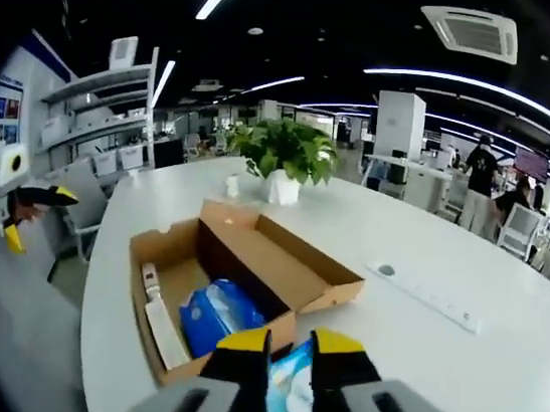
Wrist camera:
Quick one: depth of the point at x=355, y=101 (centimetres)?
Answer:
548.0 centimetres
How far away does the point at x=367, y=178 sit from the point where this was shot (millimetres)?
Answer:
3826 millimetres
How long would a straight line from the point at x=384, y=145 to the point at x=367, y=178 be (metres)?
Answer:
2.021 metres
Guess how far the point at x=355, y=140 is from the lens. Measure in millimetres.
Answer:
5885 millimetres
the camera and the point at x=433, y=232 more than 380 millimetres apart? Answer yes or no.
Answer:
Yes
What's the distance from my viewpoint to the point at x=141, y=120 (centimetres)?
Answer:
179.0 centimetres
